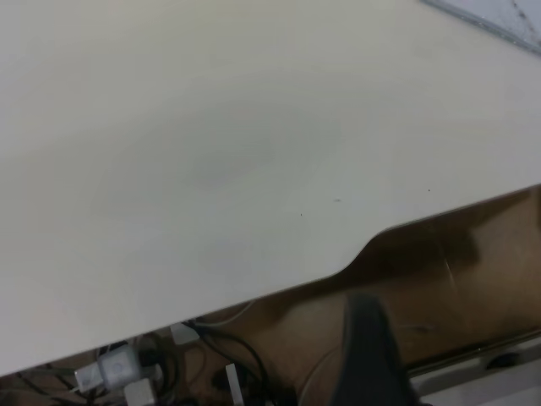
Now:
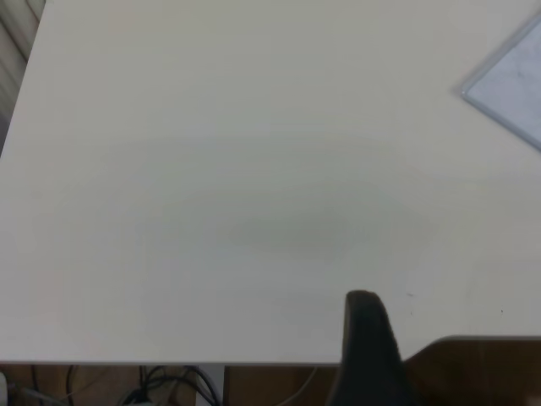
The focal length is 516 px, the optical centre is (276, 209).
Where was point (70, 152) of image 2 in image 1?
out of view
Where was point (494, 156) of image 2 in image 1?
[390, 25]
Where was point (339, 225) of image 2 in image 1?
[249, 147]
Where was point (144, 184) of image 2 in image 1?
[23, 160]
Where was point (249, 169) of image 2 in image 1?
[136, 111]
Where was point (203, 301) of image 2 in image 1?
[131, 269]
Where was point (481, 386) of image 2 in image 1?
[426, 231]
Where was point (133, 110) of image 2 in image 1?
out of view
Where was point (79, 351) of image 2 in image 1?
[17, 358]
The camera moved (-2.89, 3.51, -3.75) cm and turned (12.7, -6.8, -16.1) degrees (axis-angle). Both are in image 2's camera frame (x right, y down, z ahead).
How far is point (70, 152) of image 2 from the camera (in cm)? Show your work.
Match in image 1: out of view, so can't triangulate
Depth ≈ 55.9 cm
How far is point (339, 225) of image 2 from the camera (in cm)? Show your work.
Match in image 1: (249, 147)
Lens distortion: small
With the camera's turn undone = (249, 147) rotated by (-12.7, 6.8, 16.1) degrees = (312, 264)
Disparity in y = 264 - 225 = 39 px
Pixels from centre = 264 - 209 = 55 px
Depth = (focal length × move down - pixels from centre × move ahead) / disparity = (516 × 3.51 - 55 × (-3.75)) / 39 = (1811.16 - (-206.25)) / 39 = 2017.41 / 39 = 51.7 cm
